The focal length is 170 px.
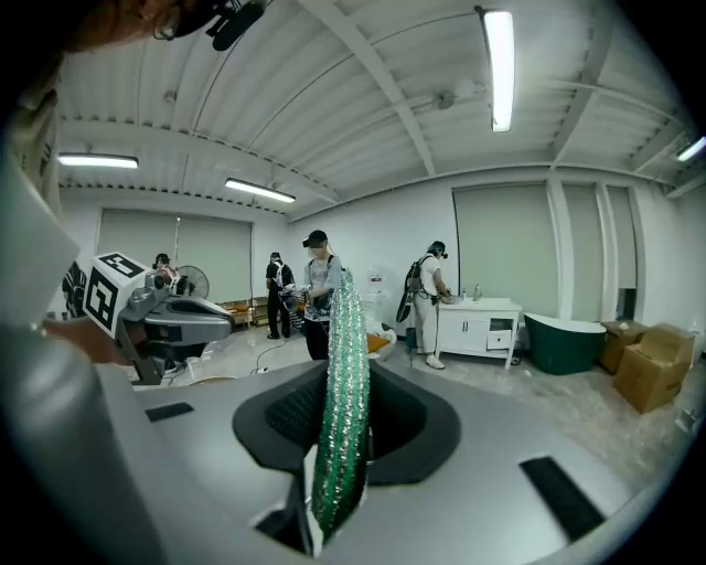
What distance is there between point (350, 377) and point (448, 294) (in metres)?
2.23

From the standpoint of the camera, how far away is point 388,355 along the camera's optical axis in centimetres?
200.9

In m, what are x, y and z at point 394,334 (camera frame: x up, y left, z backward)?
(-0.771, -0.515, -2.154)

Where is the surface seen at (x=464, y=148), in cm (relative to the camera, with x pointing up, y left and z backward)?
(174.7, -145.9, -164.9)

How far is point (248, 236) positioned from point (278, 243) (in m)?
0.77

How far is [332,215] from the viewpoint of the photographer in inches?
136.66

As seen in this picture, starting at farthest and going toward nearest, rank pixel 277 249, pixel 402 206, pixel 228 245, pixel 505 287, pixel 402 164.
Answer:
1. pixel 277 249
2. pixel 228 245
3. pixel 402 206
4. pixel 402 164
5. pixel 505 287

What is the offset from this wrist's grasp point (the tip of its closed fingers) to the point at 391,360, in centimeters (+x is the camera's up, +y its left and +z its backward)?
(-106.5, -47.8, -198.9)

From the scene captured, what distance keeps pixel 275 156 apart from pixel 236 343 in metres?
3.03

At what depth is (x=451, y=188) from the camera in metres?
2.21

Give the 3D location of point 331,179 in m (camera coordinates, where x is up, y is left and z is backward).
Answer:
(1.719, 0.433, -2.618)

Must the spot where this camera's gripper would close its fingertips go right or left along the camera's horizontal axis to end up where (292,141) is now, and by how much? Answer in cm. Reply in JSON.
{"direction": "left", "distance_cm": 77.7}

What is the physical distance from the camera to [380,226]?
2.89 metres

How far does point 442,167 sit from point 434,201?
54.7cm

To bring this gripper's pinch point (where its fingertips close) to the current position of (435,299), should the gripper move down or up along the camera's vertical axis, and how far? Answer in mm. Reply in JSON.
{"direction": "down", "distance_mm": 220}

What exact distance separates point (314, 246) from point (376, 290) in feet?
4.79

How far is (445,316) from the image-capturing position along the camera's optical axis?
1912mm

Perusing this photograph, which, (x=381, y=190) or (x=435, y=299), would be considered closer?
(x=435, y=299)

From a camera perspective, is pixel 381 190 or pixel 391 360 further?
pixel 381 190

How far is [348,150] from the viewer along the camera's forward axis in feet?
6.24

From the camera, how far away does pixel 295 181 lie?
232.8 cm

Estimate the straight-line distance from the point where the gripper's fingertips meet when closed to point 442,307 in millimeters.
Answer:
2138

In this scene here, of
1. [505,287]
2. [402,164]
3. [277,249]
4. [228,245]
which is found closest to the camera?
[505,287]

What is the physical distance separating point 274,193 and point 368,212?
1687 millimetres

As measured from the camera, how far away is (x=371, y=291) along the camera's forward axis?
273.6 cm

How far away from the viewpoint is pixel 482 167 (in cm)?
172.4

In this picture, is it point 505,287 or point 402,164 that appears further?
point 402,164
